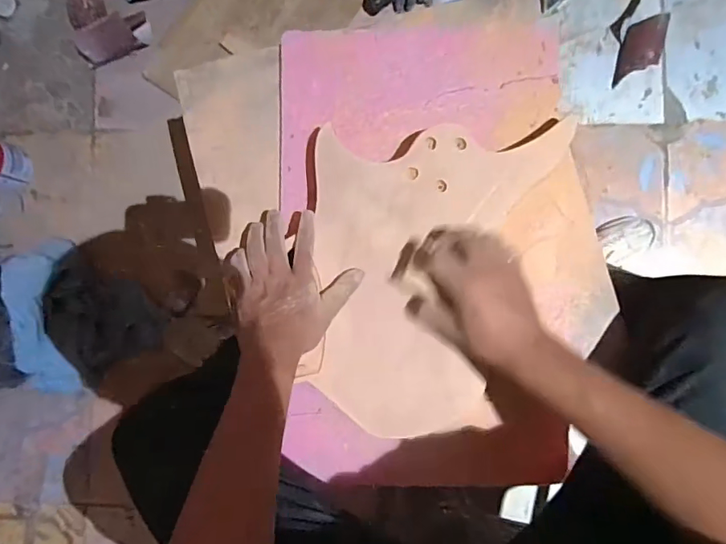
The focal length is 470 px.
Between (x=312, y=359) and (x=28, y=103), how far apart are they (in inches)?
38.21

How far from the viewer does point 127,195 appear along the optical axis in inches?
40.92

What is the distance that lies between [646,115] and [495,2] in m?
0.56

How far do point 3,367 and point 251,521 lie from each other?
2.764 ft

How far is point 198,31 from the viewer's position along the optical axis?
39.00 inches

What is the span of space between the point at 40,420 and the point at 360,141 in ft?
2.99

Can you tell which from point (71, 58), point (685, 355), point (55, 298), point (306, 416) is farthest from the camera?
point (71, 58)

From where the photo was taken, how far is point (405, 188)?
524mm

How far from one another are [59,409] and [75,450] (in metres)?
0.09

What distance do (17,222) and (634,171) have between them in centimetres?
129.4

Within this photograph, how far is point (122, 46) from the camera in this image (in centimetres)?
95.9

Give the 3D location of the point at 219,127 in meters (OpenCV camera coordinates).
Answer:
(-0.179, -0.179, 0.578)

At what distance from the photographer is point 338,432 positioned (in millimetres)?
558

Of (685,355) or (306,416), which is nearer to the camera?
(685,355)

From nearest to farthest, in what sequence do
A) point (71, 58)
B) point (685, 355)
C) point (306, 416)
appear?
point (685, 355) → point (306, 416) → point (71, 58)

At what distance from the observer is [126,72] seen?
98.8cm

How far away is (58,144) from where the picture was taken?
3.274 ft

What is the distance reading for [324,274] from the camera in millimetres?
520

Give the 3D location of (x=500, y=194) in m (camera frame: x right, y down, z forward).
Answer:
(0.156, -0.088, 0.541)

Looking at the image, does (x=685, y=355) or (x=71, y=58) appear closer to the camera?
(x=685, y=355)

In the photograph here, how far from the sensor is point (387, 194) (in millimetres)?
523

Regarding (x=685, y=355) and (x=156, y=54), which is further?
(x=156, y=54)

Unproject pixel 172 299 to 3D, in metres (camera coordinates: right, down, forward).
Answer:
(-0.408, 0.059, 0.992)
